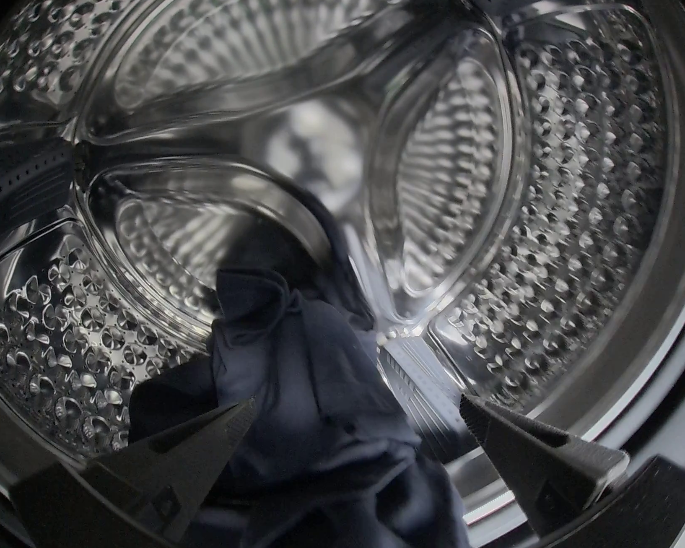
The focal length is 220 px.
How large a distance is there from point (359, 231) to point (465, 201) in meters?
0.148

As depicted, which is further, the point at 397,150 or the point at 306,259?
the point at 306,259

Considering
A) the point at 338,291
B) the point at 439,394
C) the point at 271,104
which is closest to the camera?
the point at 271,104

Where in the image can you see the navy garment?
(327, 471)

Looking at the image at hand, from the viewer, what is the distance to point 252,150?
6.25 inches

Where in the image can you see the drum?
(588, 220)

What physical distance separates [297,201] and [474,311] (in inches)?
9.50

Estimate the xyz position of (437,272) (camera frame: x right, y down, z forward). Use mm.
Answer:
(123, -3, 269)

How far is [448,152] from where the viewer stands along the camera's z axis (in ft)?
0.675

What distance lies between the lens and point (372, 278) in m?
0.229

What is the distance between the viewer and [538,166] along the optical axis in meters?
0.183

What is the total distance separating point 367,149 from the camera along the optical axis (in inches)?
6.56

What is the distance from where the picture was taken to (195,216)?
17.3 cm

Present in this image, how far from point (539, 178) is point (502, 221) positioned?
7.1 cm

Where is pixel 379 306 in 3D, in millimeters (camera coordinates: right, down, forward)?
(44, 38, 253)

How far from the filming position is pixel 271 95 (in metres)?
0.137

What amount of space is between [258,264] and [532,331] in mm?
287

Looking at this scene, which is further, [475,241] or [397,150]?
[475,241]

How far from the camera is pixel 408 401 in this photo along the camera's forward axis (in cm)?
19.3
